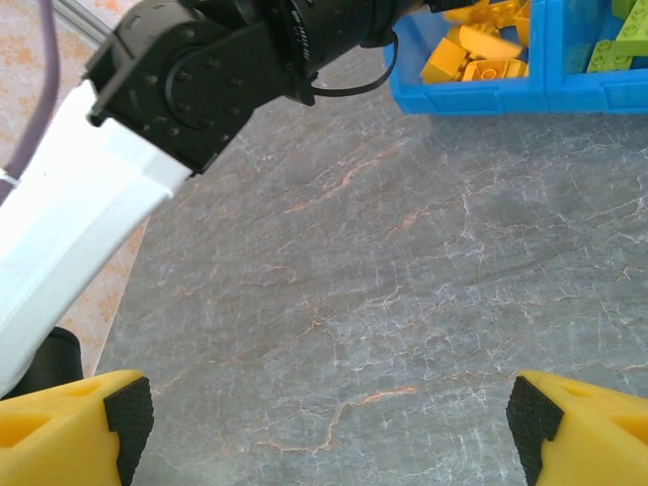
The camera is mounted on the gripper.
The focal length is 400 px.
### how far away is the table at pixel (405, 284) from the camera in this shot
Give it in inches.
approx. 15.6 inches

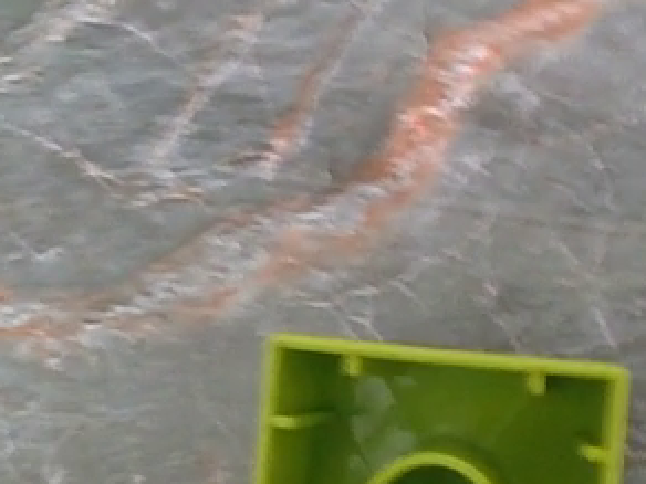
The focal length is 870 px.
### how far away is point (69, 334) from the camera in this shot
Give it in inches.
approx. 4.2 inches

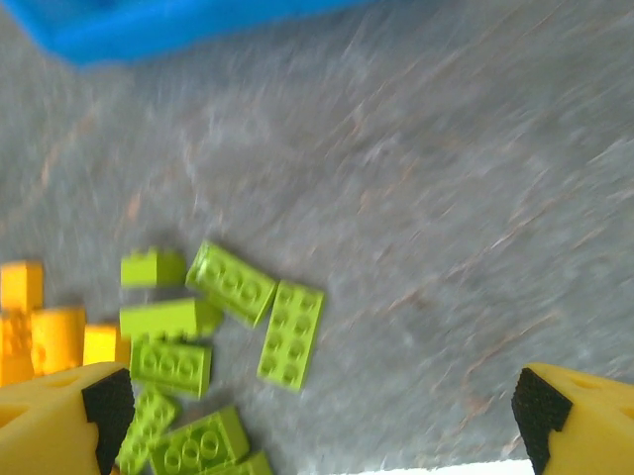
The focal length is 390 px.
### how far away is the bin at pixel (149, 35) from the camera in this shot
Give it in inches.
approx. 10.9 inches

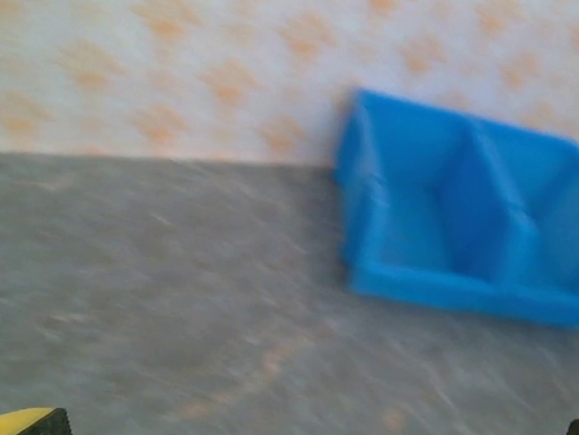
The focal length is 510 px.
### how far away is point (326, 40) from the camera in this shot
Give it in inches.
approx. 22.0 inches

